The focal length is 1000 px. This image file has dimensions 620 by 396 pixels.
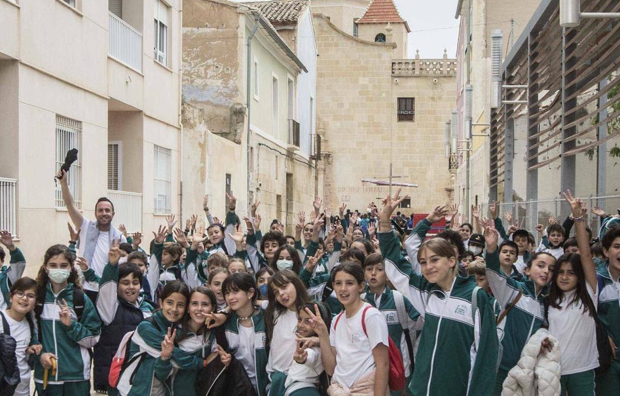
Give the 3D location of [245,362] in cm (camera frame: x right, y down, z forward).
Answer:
(-43, 109, 658)

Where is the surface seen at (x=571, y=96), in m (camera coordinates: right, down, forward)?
(4.06, -1.57, 16.09)

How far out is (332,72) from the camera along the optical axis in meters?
48.8

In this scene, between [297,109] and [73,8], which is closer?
[73,8]

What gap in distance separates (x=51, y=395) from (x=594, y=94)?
32.6 ft

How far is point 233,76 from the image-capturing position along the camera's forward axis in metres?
29.2

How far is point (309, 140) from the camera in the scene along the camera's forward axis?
145 feet

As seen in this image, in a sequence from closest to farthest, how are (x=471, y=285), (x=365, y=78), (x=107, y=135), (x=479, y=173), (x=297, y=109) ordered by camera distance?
(x=471, y=285) → (x=107, y=135) → (x=479, y=173) → (x=297, y=109) → (x=365, y=78)

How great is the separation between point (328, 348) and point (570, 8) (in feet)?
22.9

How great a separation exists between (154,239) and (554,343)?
5533mm

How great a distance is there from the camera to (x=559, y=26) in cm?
1727

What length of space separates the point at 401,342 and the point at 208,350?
5.37 ft

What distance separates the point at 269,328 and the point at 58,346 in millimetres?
1488

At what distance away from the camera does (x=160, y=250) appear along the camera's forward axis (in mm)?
10892

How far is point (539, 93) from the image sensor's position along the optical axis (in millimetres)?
19832

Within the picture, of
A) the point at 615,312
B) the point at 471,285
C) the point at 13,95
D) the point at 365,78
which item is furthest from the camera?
the point at 365,78

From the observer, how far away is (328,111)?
4880 centimetres

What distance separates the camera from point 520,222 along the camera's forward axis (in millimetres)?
21449

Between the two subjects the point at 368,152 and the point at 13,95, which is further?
the point at 368,152

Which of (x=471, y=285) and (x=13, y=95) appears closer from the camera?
(x=471, y=285)

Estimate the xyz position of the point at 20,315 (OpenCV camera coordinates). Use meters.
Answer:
(-1.94, 0.79, 6.56)

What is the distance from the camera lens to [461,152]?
1634 inches

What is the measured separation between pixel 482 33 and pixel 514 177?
8.90 metres
